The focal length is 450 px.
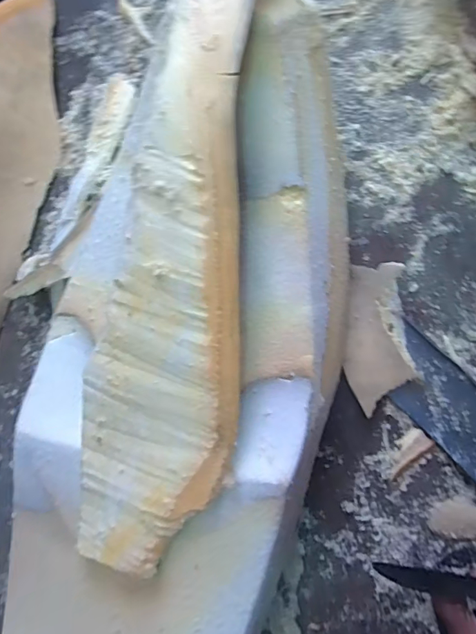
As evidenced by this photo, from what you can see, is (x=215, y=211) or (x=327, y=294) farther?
(x=327, y=294)

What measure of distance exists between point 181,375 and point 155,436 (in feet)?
0.170

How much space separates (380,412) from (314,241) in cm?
22.8

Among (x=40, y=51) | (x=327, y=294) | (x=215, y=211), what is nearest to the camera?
(x=215, y=211)

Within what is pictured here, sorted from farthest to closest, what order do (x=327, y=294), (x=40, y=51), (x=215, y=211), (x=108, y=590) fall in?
(x=40, y=51), (x=108, y=590), (x=327, y=294), (x=215, y=211)

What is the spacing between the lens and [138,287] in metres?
0.346

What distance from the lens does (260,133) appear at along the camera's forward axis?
33.2cm

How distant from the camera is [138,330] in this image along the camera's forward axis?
14.08 inches

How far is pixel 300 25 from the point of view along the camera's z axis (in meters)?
0.318

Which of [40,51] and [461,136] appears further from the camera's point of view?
[40,51]

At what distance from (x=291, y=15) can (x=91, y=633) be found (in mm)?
516

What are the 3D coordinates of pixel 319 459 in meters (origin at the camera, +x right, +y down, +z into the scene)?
(0.093, 0.147, 0.513)

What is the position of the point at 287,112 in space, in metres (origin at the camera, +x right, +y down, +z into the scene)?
(0.038, -0.160, 0.322)

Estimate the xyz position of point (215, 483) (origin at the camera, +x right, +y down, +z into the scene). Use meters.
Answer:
(-0.012, 0.118, 0.375)

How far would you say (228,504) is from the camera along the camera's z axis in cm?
38.5

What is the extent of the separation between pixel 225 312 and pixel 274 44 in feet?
0.665

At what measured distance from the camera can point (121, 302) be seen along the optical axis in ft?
1.164

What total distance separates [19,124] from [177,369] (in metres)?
0.355

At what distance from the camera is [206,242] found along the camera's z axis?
322mm

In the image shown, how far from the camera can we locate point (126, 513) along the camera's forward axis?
0.396 meters

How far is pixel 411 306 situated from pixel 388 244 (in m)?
0.072

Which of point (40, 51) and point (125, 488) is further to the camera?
point (40, 51)

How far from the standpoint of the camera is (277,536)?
1.286ft
